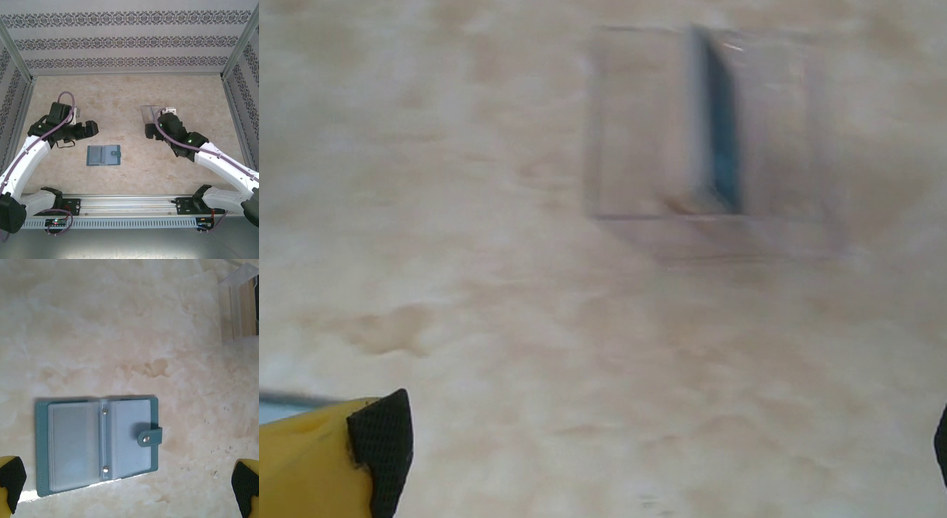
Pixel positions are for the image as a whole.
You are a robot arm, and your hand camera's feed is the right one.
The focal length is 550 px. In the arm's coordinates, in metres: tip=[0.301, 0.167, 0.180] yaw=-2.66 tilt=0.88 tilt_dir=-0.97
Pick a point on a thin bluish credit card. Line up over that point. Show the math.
Thin bluish credit card: pixel (719, 132)
Spot straight below the gripper: (722, 449)
Offset right in the image: about 0.007 m
Offset up in the image: about 0.128 m
Image right, in the arm's axes = (cos(yaw), sin(yaw)) = (cos(-2.66), sin(-2.66)) = (-0.886, -0.463)
Image up, in the arm's axes = (-sin(yaw), cos(yaw)) = (0.463, -0.886)
Move = offset right * image right + offset up * image up = 0.007 * (-0.886, -0.463) + 0.128 * (0.463, -0.886) = (0.053, -0.117) m
New position = tip + move = (0.301, 0.167) + (0.053, -0.117) = (0.354, 0.050) m
Length of the move = sqrt(0.053^2 + (-0.117)^2) = 0.128 m
Lined up before the move (within 0.02 m)? 0.128 >= 0.02, so no
